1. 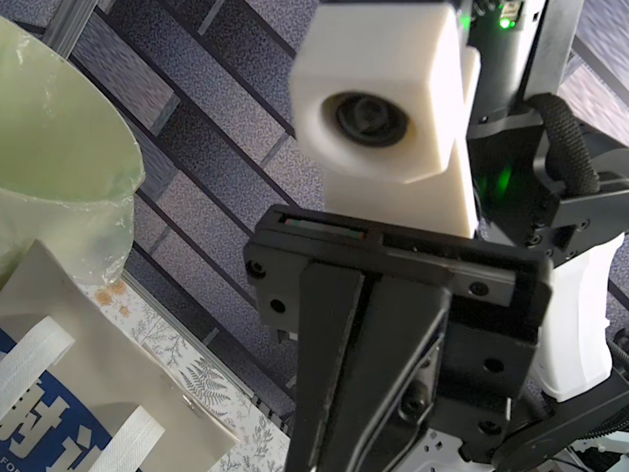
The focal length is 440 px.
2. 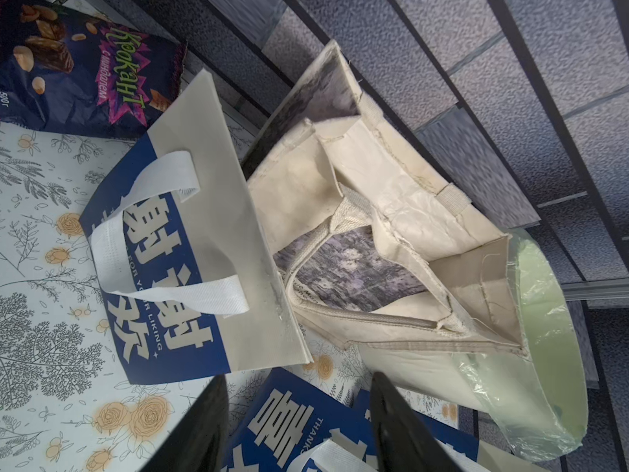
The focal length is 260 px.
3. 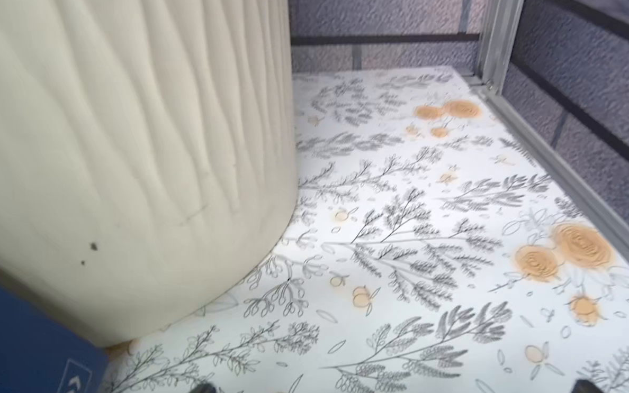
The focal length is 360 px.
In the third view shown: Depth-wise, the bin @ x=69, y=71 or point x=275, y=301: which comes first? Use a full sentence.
Of the bin @ x=69, y=71 and point x=275, y=301, the lower depth value goes to the bin @ x=69, y=71.
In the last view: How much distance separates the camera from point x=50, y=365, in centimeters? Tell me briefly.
From the lens, point x=50, y=365 is about 15.2 cm away.
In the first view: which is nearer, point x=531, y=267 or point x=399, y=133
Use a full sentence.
In the depth comparison of point x=531, y=267 and point x=399, y=133, the closer one is point x=399, y=133.
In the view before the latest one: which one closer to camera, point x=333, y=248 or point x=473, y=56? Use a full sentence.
When point x=333, y=248 and point x=473, y=56 are compared by distance to the camera, the closer is point x=333, y=248.
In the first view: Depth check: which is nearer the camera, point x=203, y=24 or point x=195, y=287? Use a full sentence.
Between point x=203, y=24 and point x=195, y=287, the one that comes first in depth is point x=203, y=24.
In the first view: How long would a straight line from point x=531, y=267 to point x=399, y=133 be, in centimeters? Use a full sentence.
The vector from point x=531, y=267 to point x=399, y=133 has a length of 7.5 cm.
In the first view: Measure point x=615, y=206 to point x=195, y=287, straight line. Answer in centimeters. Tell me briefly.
Point x=615, y=206 and point x=195, y=287 sit about 71.0 cm from each other.
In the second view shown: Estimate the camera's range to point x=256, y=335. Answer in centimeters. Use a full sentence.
Relative to the camera, point x=256, y=335 sits at a depth of 18.3 cm.
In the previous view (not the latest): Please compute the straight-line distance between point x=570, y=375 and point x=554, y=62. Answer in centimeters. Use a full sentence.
The segment joining point x=570, y=375 and point x=554, y=62 has a length of 45.7 cm.
